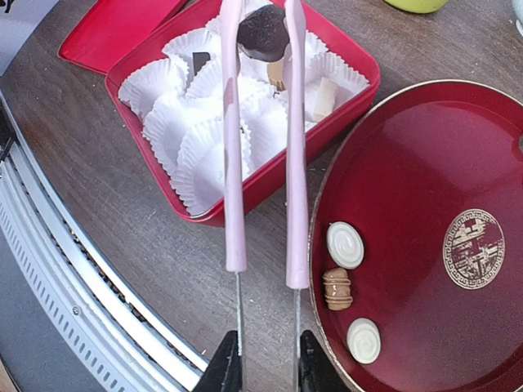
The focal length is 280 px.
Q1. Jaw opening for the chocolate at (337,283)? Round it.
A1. 2 centimeters

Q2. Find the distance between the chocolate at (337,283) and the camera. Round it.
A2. 19 centimeters

